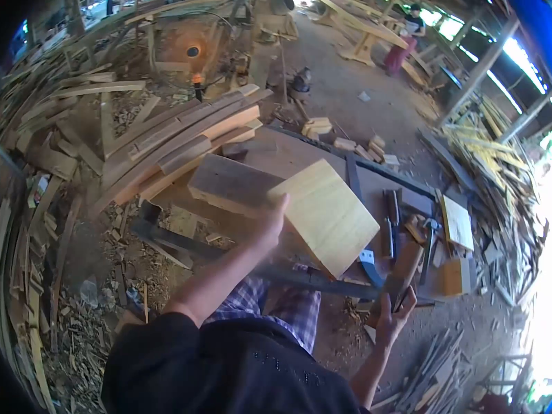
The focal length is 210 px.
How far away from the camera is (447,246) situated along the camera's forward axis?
2.149 ft

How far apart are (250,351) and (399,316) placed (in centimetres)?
32.2

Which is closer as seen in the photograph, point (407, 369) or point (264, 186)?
point (264, 186)

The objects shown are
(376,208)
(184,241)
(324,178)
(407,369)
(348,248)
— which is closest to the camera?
(348,248)

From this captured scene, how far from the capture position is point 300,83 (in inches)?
64.21

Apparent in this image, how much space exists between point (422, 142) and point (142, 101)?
3027 mm

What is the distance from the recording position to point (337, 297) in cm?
118.1

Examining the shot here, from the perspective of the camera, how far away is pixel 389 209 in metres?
0.66

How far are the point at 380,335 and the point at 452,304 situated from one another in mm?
1657

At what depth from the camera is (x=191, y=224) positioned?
3.881 feet

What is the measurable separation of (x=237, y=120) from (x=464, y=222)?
1057mm

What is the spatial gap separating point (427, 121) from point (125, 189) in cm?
337.5

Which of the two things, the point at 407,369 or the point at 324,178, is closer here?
the point at 324,178

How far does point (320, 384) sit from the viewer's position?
22.0 cm

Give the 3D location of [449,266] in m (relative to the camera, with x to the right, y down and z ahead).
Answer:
(0.656, 0.230, 0.589)

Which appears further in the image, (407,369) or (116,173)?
(407,369)

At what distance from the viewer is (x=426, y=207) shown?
0.68 m

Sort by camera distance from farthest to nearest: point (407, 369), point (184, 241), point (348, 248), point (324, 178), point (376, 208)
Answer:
point (407, 369)
point (376, 208)
point (184, 241)
point (324, 178)
point (348, 248)

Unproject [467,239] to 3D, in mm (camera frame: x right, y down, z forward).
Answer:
(855, 147, 657)

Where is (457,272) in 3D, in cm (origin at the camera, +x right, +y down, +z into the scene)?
(69.5, 25.8, 56.8)

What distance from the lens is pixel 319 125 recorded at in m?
1.59

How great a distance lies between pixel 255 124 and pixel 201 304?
578 millimetres

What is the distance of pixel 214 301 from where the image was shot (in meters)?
0.34
